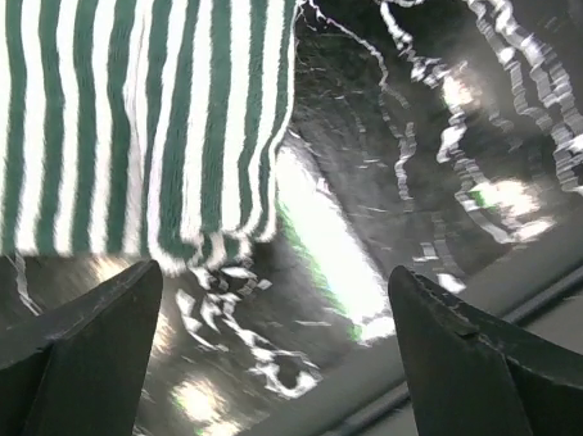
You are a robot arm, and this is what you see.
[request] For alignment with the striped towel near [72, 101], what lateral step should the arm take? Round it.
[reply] For the striped towel: 10 centimeters to the left.
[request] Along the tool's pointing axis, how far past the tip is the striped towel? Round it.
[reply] That'd be 11 centimeters.
